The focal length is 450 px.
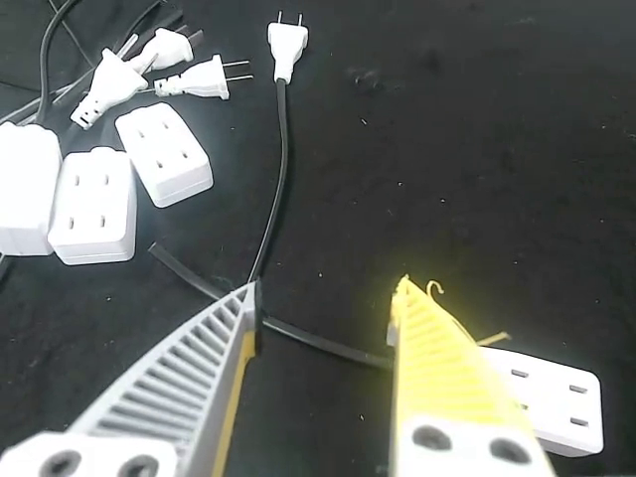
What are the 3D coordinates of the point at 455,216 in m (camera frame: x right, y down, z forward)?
(0.075, -0.008, 0.229)

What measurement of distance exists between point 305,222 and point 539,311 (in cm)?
11.4

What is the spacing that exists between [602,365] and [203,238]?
184 mm

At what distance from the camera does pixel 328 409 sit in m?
0.18

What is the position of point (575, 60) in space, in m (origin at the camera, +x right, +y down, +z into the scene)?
(0.181, -0.115, 0.304)

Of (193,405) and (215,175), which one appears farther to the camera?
(215,175)

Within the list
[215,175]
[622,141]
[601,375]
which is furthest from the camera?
[622,141]

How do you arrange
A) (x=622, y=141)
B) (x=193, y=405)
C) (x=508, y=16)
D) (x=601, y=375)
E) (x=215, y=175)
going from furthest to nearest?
1. (x=508, y=16)
2. (x=622, y=141)
3. (x=215, y=175)
4. (x=601, y=375)
5. (x=193, y=405)

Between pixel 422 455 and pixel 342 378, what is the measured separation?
0.367ft

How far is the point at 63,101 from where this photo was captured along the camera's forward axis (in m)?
0.24

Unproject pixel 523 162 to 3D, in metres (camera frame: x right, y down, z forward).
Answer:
(0.120, -0.038, 0.251)

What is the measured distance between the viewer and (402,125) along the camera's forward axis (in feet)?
0.85

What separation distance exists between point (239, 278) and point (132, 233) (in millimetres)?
51

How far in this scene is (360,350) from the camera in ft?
0.62

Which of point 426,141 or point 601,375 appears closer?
point 601,375

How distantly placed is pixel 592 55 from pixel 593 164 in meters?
0.10

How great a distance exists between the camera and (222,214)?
219 mm

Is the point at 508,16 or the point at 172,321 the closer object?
the point at 172,321

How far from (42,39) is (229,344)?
0.28 metres

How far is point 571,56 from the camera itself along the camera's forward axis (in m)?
0.31

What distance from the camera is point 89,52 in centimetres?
27.6

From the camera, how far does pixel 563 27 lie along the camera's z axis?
1.062ft

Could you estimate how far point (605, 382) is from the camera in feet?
0.62
